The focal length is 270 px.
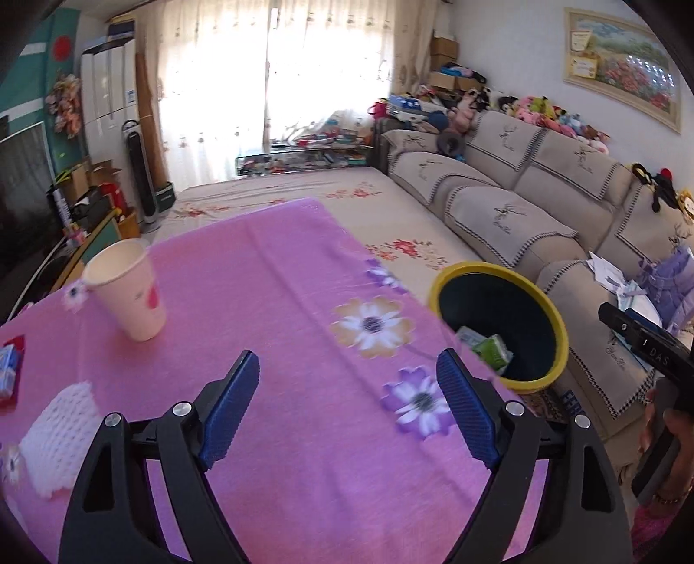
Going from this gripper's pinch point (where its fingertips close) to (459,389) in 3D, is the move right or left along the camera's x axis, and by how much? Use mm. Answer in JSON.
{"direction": "right", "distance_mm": 43}

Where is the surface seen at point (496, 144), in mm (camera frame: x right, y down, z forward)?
(1128, -1048, 1540)

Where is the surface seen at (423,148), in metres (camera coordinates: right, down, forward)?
(0.616, -1.072, 1.823)

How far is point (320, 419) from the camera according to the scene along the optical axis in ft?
0.566

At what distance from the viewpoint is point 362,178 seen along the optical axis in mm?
2051

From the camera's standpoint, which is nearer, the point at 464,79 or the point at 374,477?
the point at 374,477

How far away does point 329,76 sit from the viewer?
1.971 m

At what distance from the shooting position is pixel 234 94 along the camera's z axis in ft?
6.028

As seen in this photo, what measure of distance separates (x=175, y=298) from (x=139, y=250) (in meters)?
0.078

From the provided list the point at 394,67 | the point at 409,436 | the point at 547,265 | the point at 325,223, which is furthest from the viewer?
the point at 394,67

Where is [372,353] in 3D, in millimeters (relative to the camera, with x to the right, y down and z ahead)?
(23, 56, 217)

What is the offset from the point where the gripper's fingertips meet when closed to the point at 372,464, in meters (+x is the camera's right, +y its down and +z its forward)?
(0.019, 0.084, 0.017)

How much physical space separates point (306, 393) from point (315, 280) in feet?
0.420

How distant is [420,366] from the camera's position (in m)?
0.210

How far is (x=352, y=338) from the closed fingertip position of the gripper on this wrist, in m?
0.099

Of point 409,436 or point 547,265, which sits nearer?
point 409,436

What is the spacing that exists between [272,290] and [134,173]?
7.165 ft

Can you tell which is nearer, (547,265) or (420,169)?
(547,265)

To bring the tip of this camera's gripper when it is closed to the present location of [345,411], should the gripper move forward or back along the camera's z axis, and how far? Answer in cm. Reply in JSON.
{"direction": "forward", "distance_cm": 4.7}

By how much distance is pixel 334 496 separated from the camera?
130 mm

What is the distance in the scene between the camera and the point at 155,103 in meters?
1.527

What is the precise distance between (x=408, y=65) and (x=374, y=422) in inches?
120.13

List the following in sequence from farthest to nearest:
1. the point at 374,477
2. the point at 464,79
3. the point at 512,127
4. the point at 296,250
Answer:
1. the point at 464,79
2. the point at 512,127
3. the point at 296,250
4. the point at 374,477

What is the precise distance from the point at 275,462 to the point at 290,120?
276.6 centimetres

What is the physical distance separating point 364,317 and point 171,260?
24.2cm

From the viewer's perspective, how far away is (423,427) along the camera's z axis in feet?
0.554

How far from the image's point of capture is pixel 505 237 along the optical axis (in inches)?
40.43
